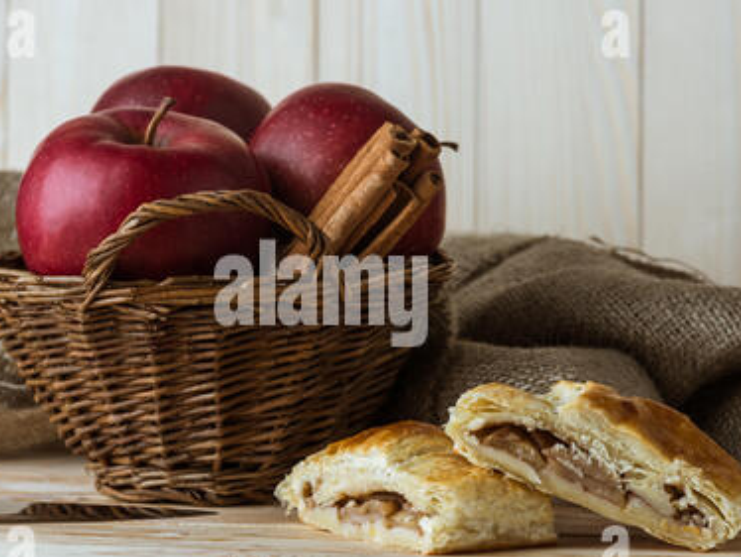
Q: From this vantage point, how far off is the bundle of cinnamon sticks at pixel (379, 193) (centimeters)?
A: 61.1
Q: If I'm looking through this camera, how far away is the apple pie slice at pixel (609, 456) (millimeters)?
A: 583
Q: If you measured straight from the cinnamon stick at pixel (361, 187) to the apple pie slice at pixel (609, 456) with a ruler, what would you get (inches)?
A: 4.7
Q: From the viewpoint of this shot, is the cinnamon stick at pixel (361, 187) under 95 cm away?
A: yes
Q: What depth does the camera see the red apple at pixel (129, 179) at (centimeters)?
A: 61.1
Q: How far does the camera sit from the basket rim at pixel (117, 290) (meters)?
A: 0.595
